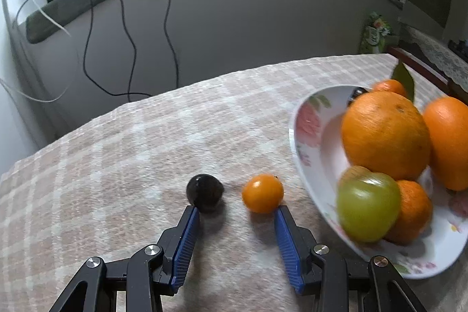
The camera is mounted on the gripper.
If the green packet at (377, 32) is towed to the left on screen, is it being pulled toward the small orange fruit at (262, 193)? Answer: yes
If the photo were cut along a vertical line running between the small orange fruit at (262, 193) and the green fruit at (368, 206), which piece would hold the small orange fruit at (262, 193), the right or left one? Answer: left
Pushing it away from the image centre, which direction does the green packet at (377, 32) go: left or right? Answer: right
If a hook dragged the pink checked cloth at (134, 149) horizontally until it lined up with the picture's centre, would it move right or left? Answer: right
